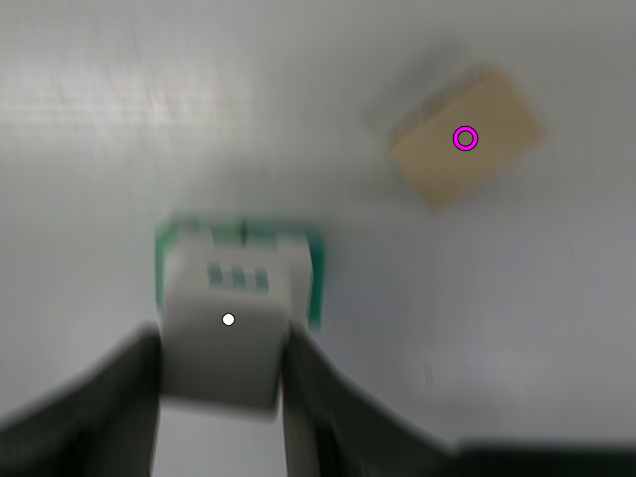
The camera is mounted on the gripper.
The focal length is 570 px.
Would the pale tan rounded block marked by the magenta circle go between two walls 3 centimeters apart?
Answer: No.
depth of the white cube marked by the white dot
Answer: 13 centimeters.
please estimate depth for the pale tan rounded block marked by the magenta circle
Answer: 19 centimeters.
